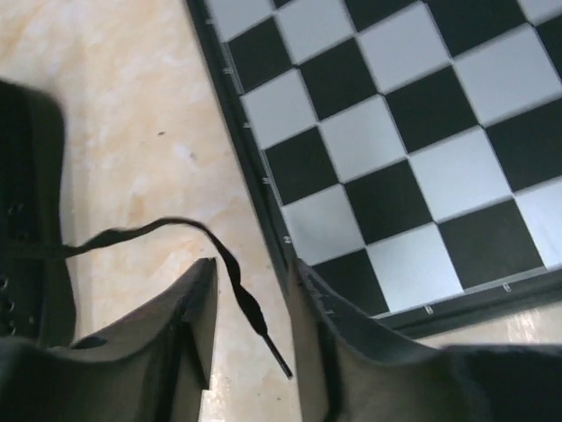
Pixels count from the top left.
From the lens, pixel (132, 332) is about 77 millimeters away.
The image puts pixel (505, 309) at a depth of 183 millimeters.
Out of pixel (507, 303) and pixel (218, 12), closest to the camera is pixel (507, 303).
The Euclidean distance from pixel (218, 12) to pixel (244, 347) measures 211 millimeters.
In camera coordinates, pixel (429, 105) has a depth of 197 millimeters.
